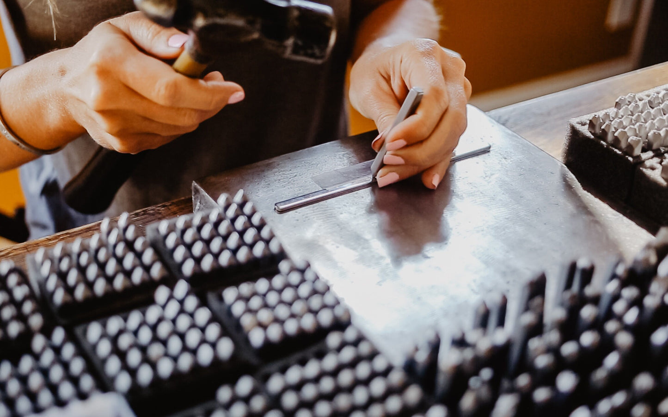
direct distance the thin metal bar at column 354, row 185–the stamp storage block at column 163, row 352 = 20.1 centimetres
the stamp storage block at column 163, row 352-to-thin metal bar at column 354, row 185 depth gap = 15.5 centimetres
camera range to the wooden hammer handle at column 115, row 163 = 61.6 centimetres
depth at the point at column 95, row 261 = 46.0 centimetres
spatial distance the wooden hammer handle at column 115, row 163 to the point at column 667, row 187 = 37.3 centimetres
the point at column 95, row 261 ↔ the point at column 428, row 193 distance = 22.1 centimetres
